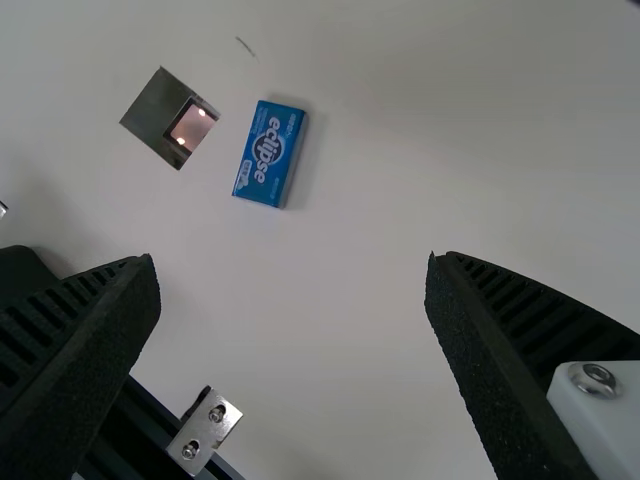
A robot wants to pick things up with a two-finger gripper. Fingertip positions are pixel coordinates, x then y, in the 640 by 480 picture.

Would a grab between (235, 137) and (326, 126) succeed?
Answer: Yes

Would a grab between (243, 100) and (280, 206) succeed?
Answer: No

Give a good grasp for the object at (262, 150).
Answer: [[238, 148], [310, 166]]

